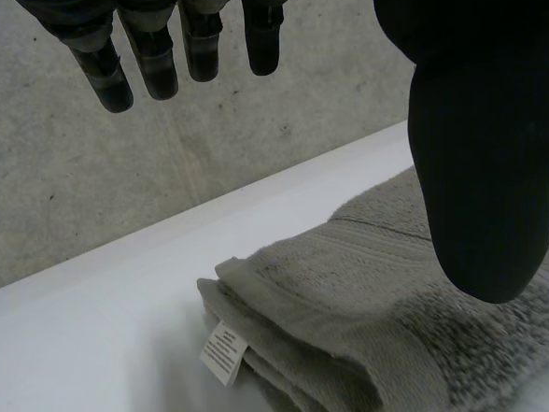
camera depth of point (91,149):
57.9 centimeters.
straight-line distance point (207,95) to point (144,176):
17.3 centimeters.
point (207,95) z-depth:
62.9 centimeters.
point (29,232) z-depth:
56.1 centimeters.
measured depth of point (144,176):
60.7 centimeters.
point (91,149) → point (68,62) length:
13.3 centimeters.
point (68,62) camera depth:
55.8 centimeters.
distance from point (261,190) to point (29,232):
37.6 centimeters.
